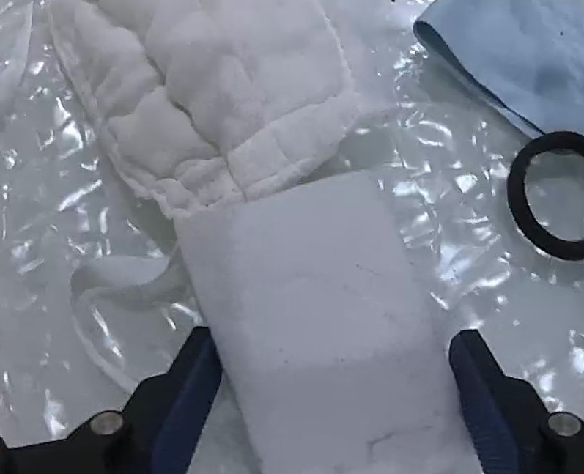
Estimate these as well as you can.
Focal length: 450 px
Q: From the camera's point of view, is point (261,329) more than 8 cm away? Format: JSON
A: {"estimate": true}
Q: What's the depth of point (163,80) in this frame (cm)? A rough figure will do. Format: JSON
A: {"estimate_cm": 13}
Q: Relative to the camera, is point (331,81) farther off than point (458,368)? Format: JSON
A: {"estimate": true}
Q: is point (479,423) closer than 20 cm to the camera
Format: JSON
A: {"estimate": true}
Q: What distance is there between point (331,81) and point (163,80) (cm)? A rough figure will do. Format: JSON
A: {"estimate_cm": 5}
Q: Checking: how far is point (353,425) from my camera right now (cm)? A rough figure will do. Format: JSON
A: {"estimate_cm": 10}
